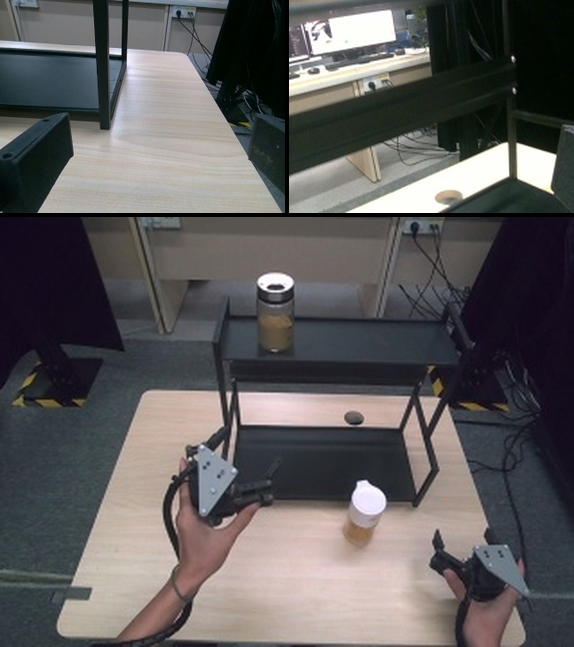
> How far is the spot at pixel (415, 157) from where the picture was taken? (Unit: metres) Roughly is fine.
2.1
> what is distance of the spot at pixel (318, 67) to the camera
(Unit: metres) Roughly is fine.
1.6
> how far apart the spot at pixel (291, 61) and the spot at pixel (407, 43)
(Unit: metres) Roughly is fine.
0.8
